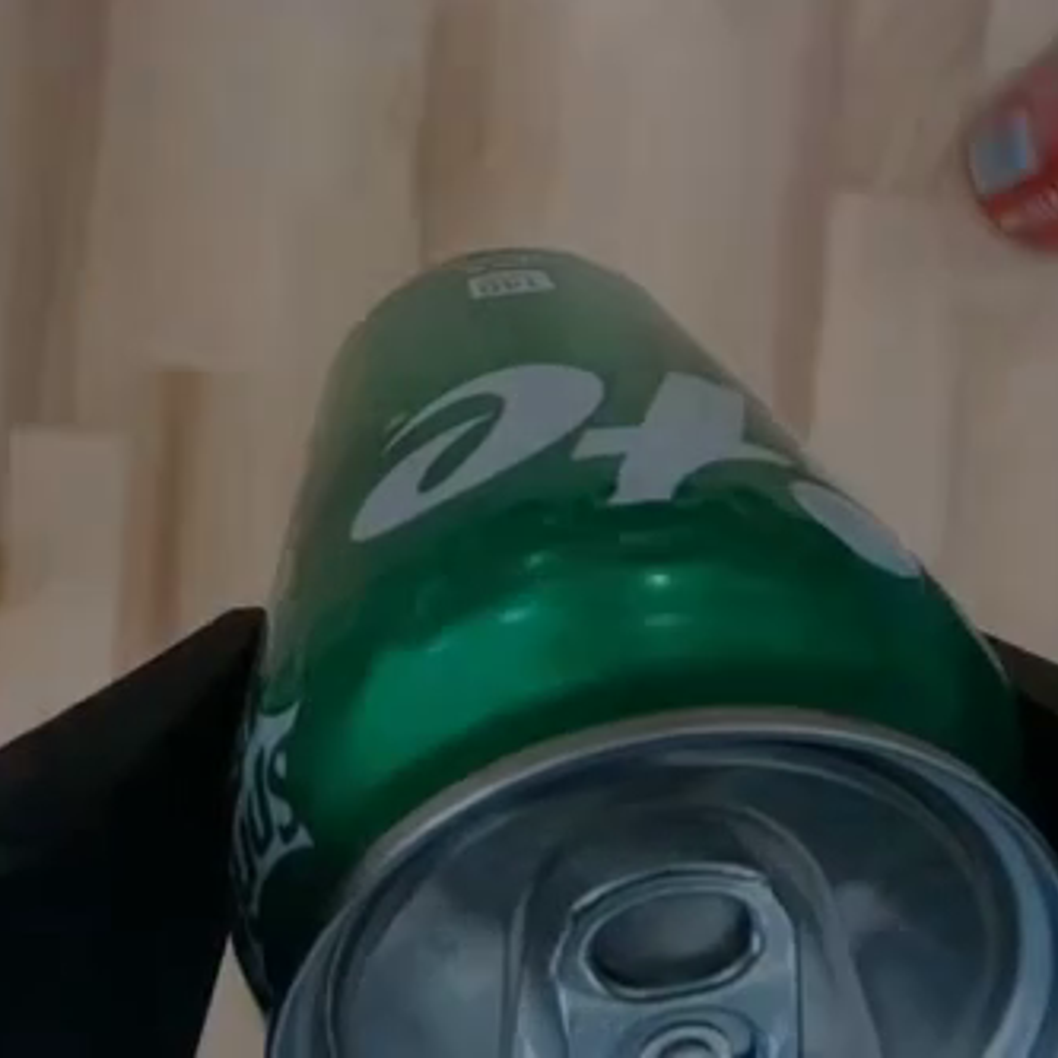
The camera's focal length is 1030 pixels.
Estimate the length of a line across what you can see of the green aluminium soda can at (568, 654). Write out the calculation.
True size ≈ 5.4 cm
Edge pixels: (265, 654), (989, 654)
Size in pixels = 989 - 265 = 724 px
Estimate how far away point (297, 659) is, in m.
0.073
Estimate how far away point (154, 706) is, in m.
0.080
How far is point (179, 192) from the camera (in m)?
0.350
